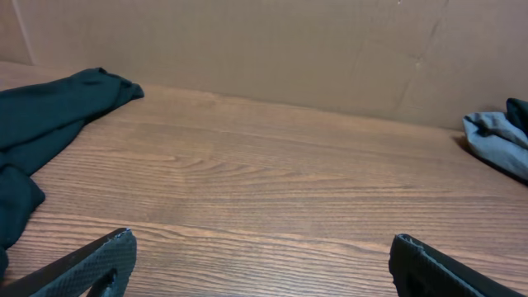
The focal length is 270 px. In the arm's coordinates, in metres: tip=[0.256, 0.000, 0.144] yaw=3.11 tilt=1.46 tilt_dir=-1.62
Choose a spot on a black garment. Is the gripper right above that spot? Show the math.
Black garment: at (46, 110)
Going straight down, the gripper lands: below the image
Error right in the image ≈ -0.293 m
Error up in the image ≈ 0.286 m
Image right, in the arm's axes = (cos(yaw), sin(yaw)) = (cos(3.11), sin(3.11)) = (-1.000, 0.032)
Image up, in the arm's axes = (-sin(yaw), cos(yaw)) = (-0.032, -1.000)
Move = error right × image right + error up × image up = -0.293 × (-1.000, 0.032) + 0.286 × (-0.032, -1.000) = (0.284, -0.295) m
New position = tip + move = (0.256, 0.000) + (0.284, -0.295) = (0.540, -0.295) m
Distance to move = √(0.284² + (-0.295)²) = 0.409 m
Lined up (within 0.02 m)? 0.409 ≥ 0.02, so no
